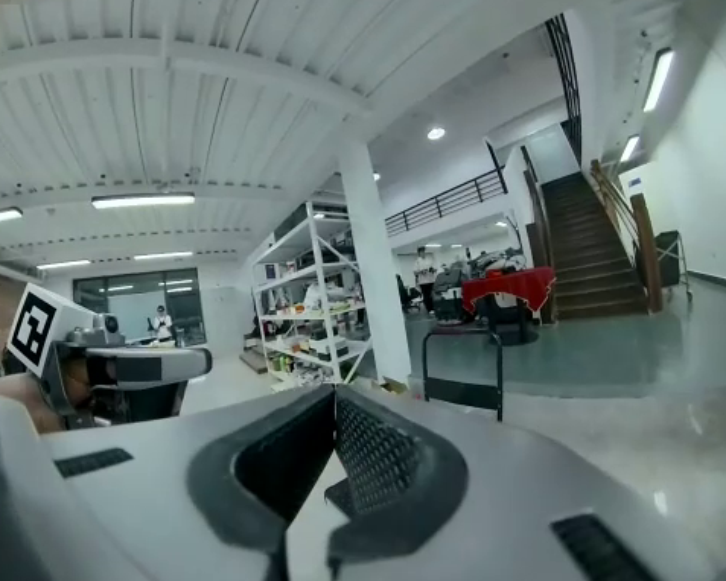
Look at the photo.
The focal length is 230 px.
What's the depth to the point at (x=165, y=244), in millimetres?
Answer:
3791
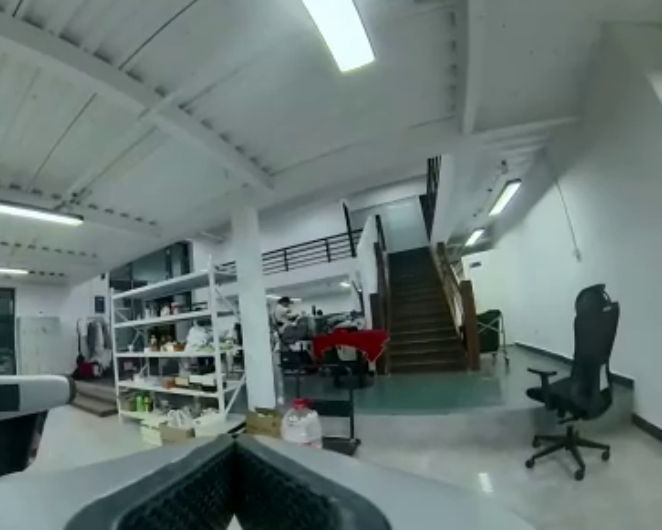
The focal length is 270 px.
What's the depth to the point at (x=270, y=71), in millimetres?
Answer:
1715
